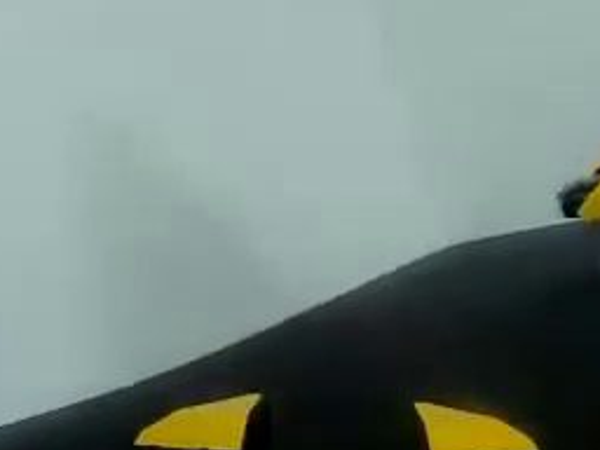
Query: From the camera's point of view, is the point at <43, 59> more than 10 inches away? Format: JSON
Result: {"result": true}
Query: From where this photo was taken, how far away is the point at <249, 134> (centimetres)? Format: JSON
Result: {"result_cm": 66}
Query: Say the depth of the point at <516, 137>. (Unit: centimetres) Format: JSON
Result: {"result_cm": 75}
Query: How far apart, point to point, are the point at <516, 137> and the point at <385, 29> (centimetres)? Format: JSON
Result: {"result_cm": 32}
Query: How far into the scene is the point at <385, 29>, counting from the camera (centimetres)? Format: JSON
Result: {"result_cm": 87}
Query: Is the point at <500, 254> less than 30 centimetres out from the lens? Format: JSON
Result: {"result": false}
